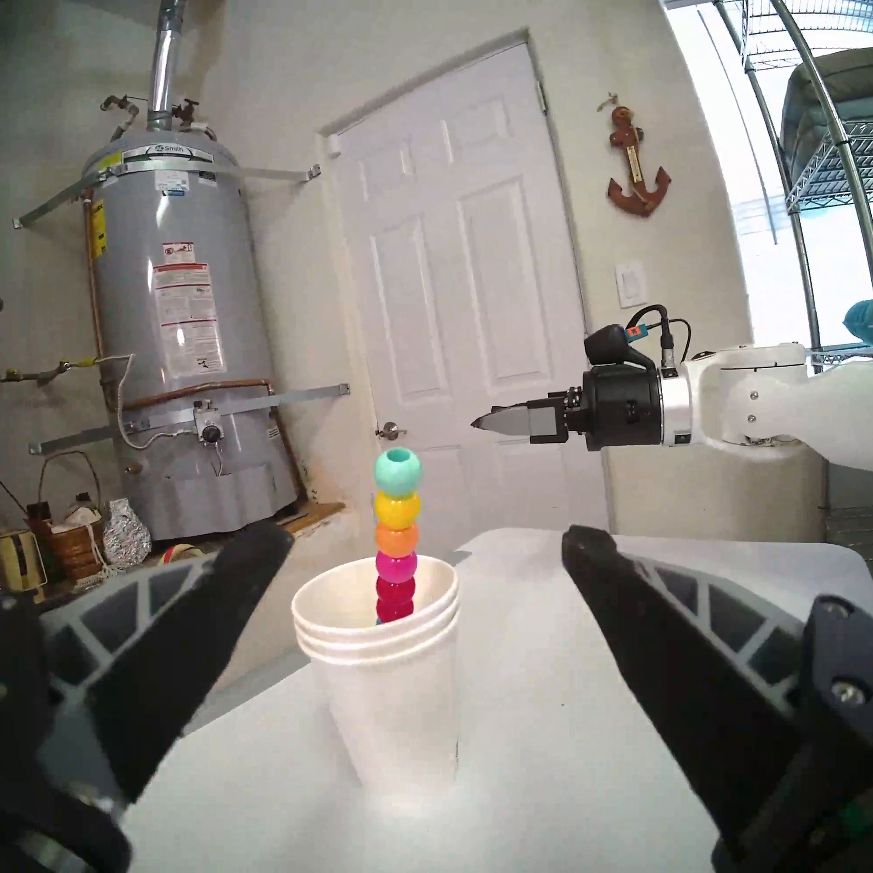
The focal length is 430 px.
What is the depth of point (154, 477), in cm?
133.5
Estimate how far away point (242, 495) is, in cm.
136.4
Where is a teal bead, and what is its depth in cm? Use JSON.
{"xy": [398, 471], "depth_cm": 14.2}
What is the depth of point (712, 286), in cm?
100.4
